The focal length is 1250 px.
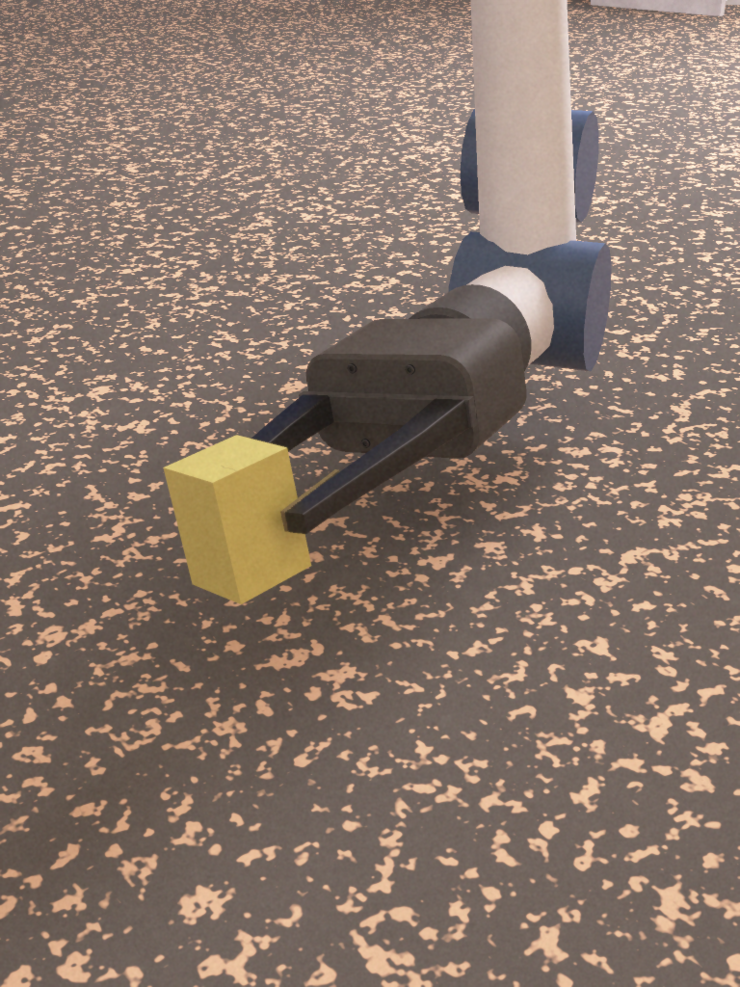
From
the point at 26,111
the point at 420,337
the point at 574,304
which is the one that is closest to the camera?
the point at 420,337

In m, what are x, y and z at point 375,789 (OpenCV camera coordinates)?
(0.002, 0.120, 0.505)

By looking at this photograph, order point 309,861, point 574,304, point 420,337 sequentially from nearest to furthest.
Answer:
point 309,861 → point 420,337 → point 574,304

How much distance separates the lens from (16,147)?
1512 mm

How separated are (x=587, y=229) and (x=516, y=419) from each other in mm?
422

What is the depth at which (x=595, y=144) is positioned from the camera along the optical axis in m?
0.916

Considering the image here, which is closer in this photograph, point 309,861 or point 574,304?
point 309,861

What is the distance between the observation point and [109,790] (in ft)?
1.669

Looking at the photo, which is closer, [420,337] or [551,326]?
[420,337]

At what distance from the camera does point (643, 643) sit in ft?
1.932

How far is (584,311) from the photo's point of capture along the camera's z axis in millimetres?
722

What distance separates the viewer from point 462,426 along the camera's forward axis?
60.1cm

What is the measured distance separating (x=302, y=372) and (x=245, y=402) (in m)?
0.061

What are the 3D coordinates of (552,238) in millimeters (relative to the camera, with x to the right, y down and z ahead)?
(109, -152, 743)

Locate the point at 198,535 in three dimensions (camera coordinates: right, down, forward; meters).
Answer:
(-0.072, 0.018, 0.524)

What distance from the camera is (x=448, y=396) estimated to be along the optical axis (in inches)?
23.99

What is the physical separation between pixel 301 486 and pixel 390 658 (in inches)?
7.06

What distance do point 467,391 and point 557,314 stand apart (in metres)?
0.149

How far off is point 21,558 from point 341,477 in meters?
0.221

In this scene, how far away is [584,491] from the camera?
721 millimetres

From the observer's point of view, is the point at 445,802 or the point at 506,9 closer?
the point at 445,802

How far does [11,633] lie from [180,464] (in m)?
0.151

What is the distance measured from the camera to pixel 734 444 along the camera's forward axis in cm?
76.8
